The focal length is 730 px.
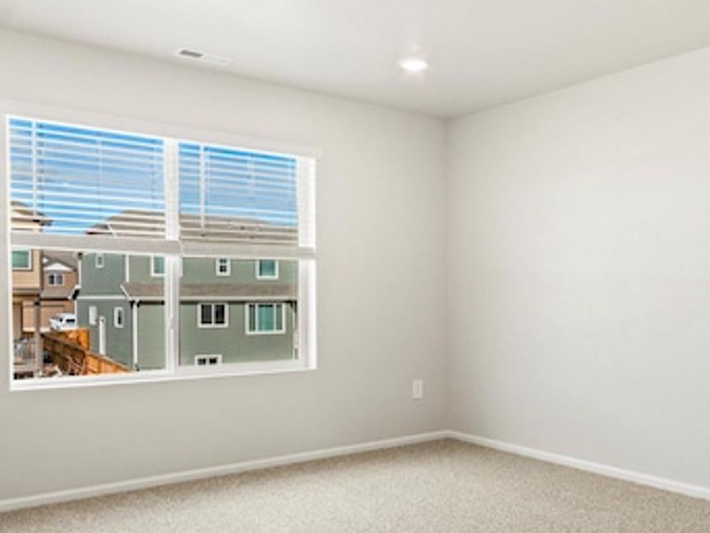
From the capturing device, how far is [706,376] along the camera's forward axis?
358 centimetres

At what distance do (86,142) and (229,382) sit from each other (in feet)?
4.95

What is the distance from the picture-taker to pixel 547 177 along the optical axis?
14.8 ft

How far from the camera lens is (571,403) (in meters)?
4.29

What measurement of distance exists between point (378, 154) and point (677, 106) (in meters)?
1.92

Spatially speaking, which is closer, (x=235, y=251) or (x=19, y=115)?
(x=19, y=115)

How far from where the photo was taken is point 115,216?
158 inches

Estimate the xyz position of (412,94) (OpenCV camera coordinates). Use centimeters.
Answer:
(37, -108, 463)

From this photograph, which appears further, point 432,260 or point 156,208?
point 432,260

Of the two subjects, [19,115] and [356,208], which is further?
[356,208]

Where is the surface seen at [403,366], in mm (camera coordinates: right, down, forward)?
(339, 679, 4973)

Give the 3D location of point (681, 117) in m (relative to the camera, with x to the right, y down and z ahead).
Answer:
(1.72, -0.78, 3.75)

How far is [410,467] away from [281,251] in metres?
1.50

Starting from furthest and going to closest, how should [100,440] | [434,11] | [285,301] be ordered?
[285,301] → [100,440] → [434,11]

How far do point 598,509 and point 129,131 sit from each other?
10.0 ft

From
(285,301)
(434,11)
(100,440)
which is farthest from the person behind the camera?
(285,301)

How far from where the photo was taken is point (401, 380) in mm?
4965

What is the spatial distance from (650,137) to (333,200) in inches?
76.2

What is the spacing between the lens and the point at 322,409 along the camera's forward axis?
15.2ft

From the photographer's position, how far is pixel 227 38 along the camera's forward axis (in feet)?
12.1

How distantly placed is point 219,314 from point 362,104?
165 cm

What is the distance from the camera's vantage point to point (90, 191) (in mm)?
3944

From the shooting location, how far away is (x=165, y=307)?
419 centimetres
